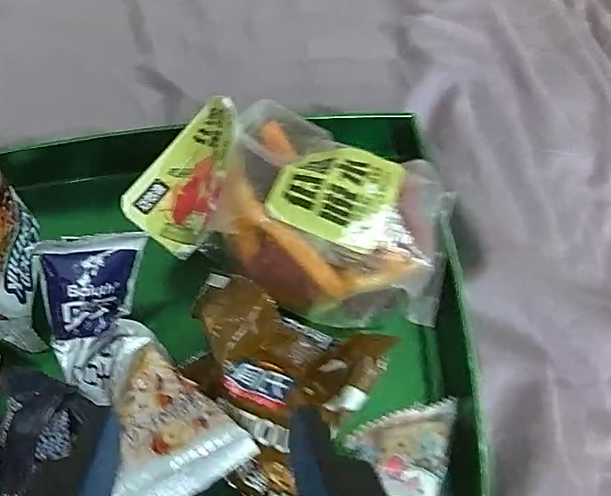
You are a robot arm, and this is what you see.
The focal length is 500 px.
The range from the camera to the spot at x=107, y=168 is 24 centimeters.
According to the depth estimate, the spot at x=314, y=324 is 19 centimeters from the camera.
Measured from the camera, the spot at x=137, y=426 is 14 centimeters away.
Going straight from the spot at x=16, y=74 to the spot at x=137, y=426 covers 25 centimeters.
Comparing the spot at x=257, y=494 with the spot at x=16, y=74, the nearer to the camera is the spot at x=257, y=494.
